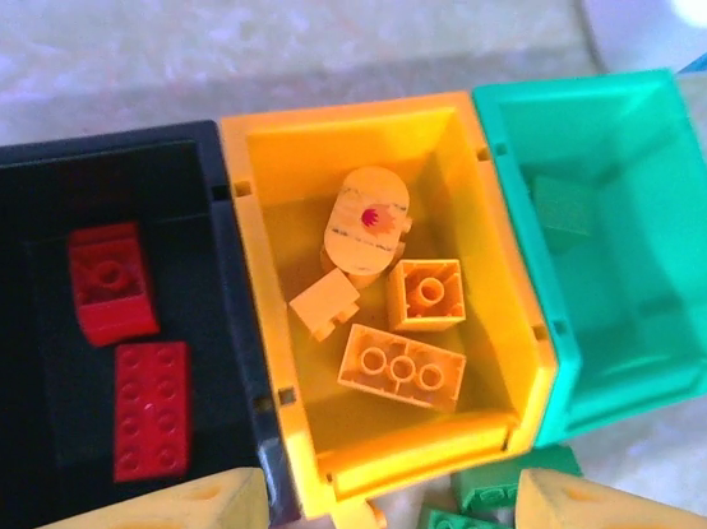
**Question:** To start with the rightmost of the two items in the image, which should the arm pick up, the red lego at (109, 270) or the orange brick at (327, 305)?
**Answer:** The orange brick.

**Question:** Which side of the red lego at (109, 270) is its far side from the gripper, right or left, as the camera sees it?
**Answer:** Left.

